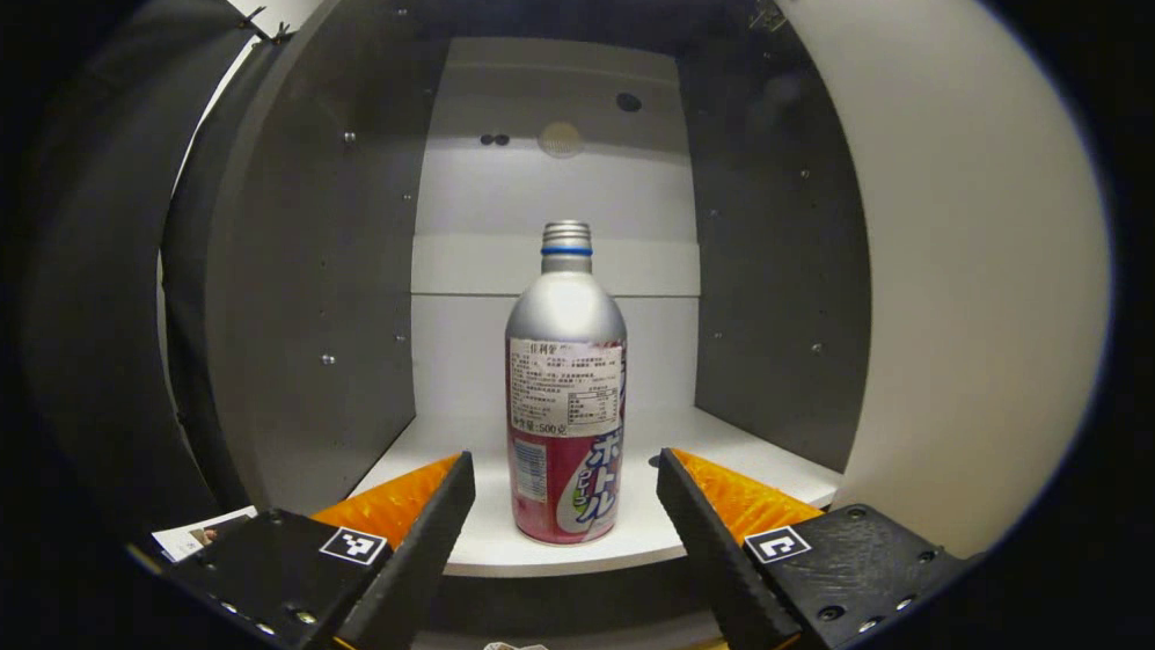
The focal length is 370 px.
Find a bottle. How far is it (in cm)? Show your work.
Position in the image: (564, 325)
Edge pixels: (506, 382), (624, 382)
Apparent span = 624 - 506 = 118 px
Actual span ≈ 5.2 cm
Depth = focal length * actual span / apparent span = 370 * 5.2 / 118 = 16.3 cm
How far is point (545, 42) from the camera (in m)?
0.437
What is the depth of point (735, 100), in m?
0.324
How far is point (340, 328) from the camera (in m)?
0.211
